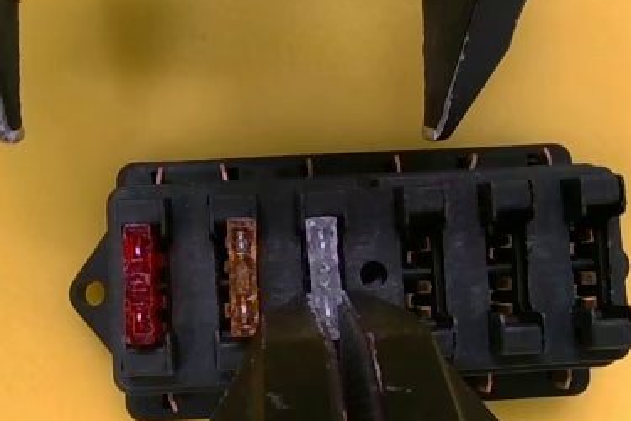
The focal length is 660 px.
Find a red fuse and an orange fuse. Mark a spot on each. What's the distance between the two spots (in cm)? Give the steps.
Red fuse: at (143, 282), depth: about 11.0 cm
Orange fuse: at (241, 278), depth: about 11.3 cm
Difference in the image plane: about 1.6 cm
Depth difference = 11.3 - 11.0 = 0.3 cm
Distance = sqrt(difference in the image plane^2 + depth difference^2) = sqrt(1.6^2 + 0.3^2) = 1.6 cm
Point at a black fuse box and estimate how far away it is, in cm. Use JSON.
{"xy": [524, 278], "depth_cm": 11.5}
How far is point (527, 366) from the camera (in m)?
0.115
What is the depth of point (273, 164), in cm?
13.2
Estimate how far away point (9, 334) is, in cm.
13.5
